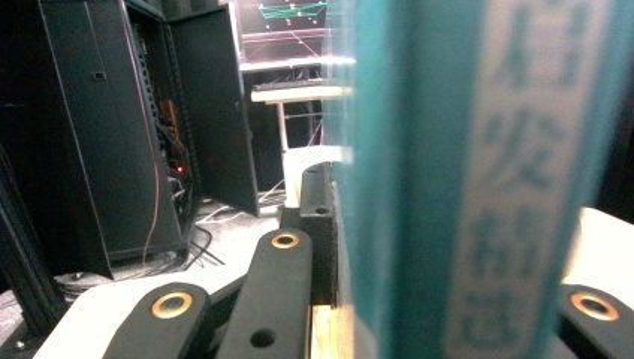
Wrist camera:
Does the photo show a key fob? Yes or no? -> No
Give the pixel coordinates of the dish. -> I can't find the dish in this picture.
